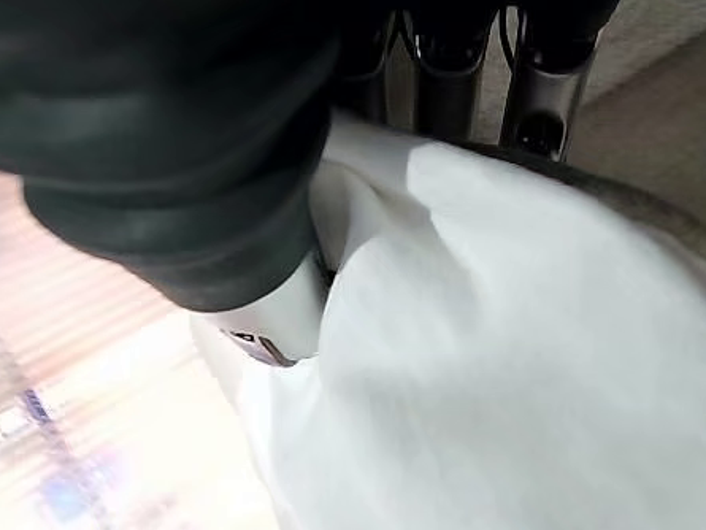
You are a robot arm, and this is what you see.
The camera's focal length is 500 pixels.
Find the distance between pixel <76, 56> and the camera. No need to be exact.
11 centimeters
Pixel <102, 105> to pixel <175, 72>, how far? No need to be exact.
2 centimeters
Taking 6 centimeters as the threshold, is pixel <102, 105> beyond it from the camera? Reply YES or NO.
YES
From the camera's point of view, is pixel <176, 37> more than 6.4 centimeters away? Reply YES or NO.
YES
